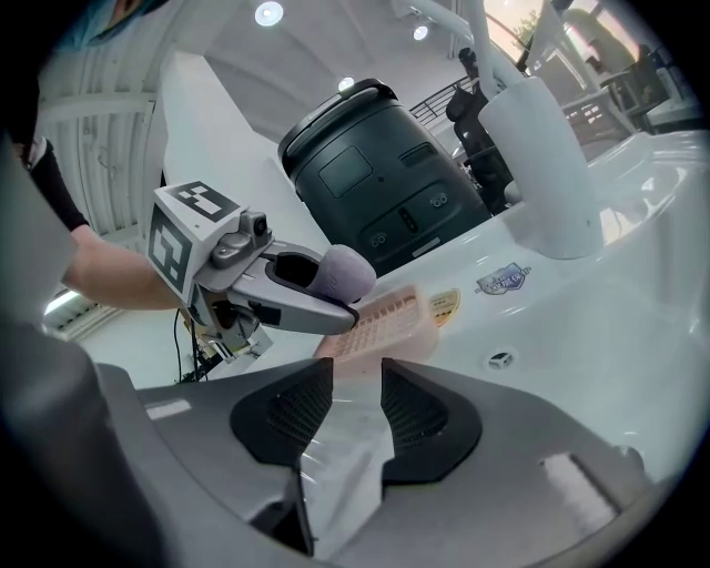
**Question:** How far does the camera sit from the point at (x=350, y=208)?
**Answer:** It's roughly 52.5 centimeters from the lens.

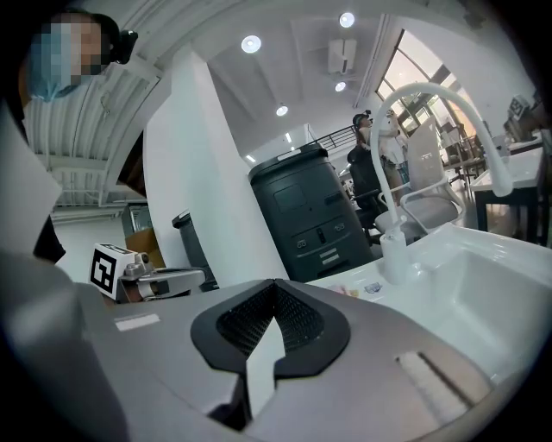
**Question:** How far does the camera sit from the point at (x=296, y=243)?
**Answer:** It's roughly 68.6 centimeters from the lens.

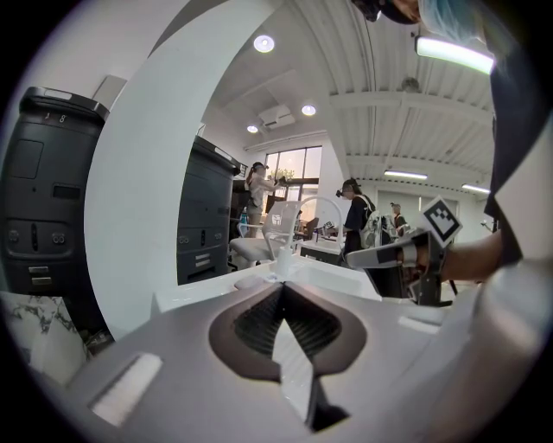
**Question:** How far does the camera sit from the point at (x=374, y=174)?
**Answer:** It's roughly 340.5 centimeters from the lens.

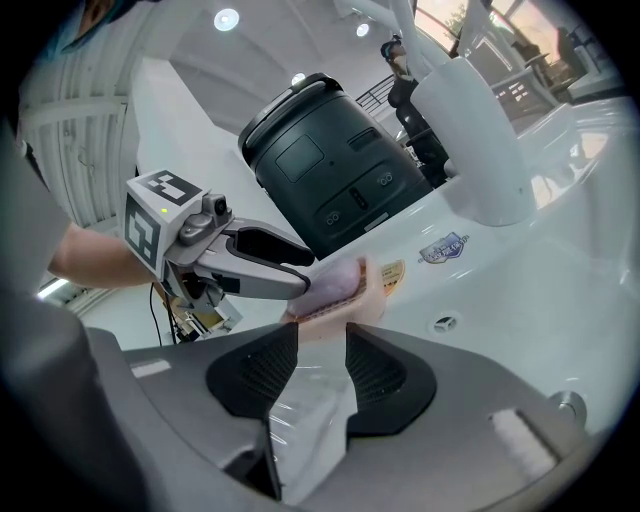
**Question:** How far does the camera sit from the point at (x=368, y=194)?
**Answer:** It's roughly 49.3 centimeters from the lens.

